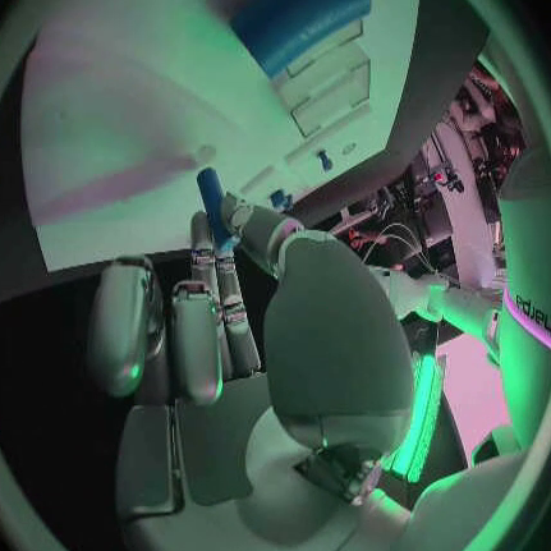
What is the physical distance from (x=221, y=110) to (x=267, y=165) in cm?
9.5

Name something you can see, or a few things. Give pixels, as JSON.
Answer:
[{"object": "small blue cylindrical peg", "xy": [212, 202]}]

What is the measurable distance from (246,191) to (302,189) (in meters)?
0.13

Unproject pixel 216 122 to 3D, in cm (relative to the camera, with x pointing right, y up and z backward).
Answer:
(-4.2, 9.1, -10.3)

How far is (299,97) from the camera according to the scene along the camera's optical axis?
99 mm

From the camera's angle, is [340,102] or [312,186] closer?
[340,102]

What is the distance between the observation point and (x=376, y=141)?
227mm

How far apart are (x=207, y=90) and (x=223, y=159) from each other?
0.07 m

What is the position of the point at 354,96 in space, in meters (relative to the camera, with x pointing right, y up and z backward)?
(0.066, 0.115, -0.103)

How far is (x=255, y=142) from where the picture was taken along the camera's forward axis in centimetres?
14.4

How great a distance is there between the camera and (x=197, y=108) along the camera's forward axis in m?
0.08

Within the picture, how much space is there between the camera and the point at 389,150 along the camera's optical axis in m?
0.28

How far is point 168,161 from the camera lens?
10.8 centimetres

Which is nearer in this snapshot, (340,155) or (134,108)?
(134,108)

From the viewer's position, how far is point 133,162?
8.7 centimetres

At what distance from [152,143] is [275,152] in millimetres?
124

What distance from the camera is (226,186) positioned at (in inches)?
7.51

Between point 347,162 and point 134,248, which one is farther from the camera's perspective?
point 347,162
